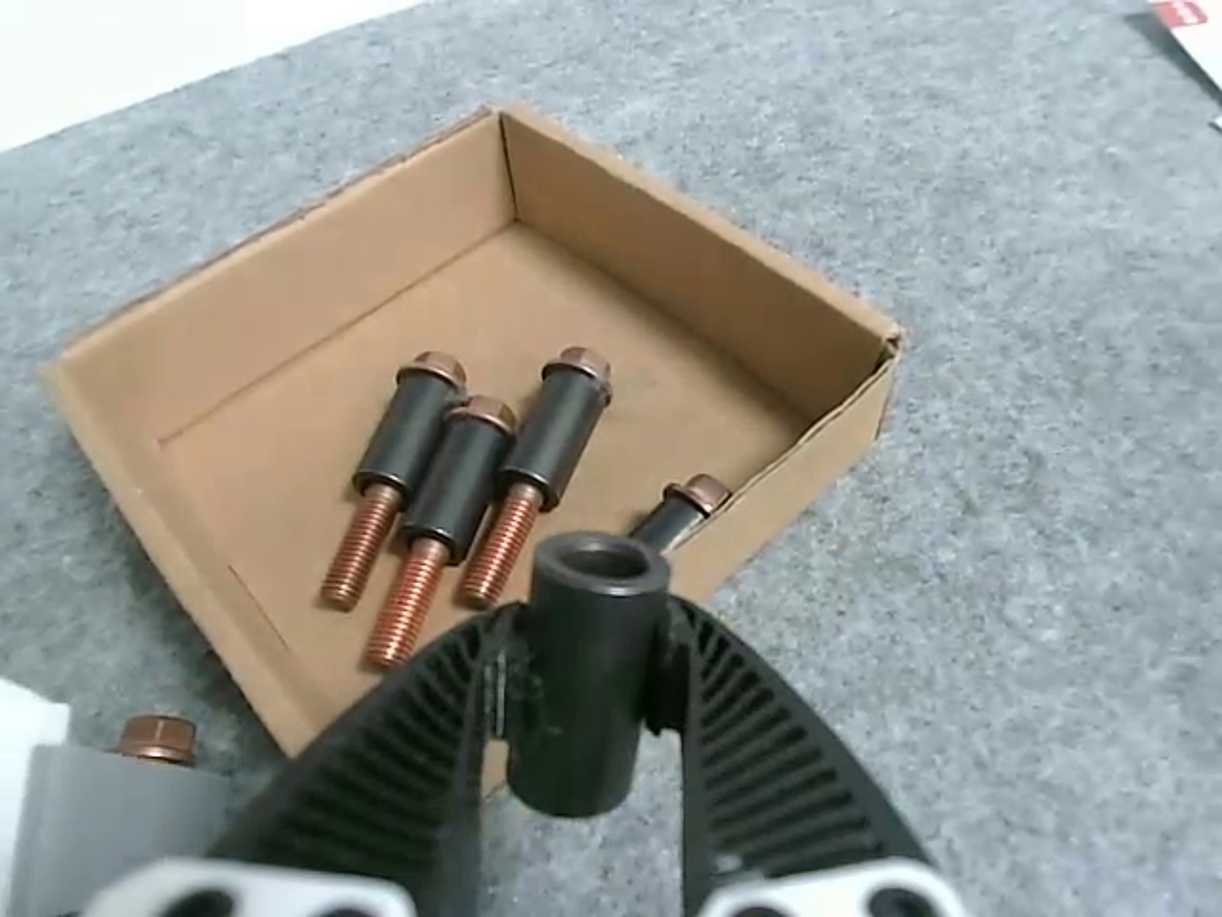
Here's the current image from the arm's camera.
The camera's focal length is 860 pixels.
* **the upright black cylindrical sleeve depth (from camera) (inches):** 5
